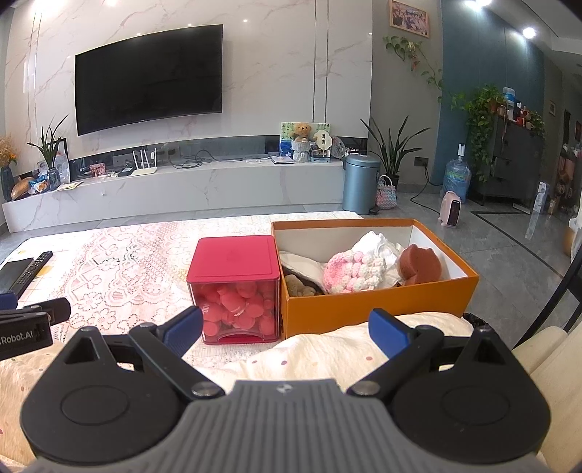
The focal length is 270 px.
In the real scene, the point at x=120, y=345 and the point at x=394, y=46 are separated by 2.60 m, point to point.
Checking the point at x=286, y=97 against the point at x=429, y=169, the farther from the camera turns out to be the point at x=429, y=169.
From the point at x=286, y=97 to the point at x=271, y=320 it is 1.91 m.
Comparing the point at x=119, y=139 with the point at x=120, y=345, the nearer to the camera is the point at x=120, y=345.
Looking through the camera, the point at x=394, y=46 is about 1.73 m away.
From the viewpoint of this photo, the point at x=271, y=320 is 0.37 m away.
